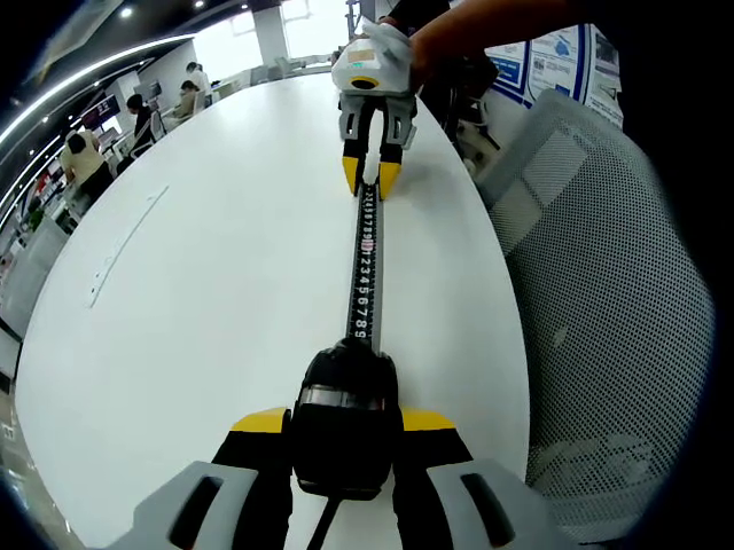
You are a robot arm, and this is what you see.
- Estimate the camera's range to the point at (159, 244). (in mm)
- 288 millimetres.
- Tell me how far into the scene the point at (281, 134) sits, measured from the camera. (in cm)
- 44.3 centimetres.
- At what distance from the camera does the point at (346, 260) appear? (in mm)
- 232 millimetres.
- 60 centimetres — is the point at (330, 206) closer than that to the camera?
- Yes.
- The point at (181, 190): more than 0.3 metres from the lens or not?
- Yes.
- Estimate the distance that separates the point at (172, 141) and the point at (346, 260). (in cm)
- 110.0 centimetres.
